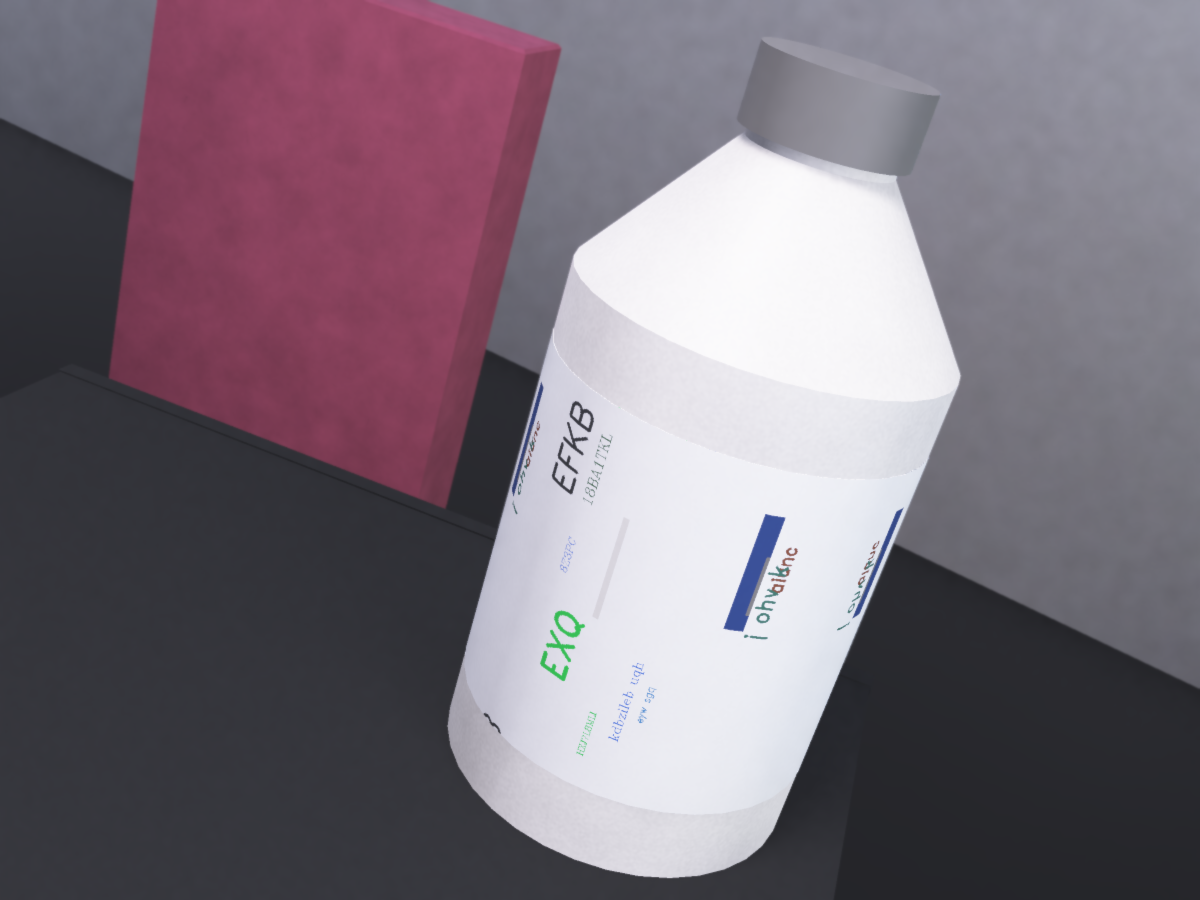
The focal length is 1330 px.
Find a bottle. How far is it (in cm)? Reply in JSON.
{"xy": [710, 482], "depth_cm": 20.6}
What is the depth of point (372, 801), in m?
0.237
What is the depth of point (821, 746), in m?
0.291
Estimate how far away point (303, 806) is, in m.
0.231
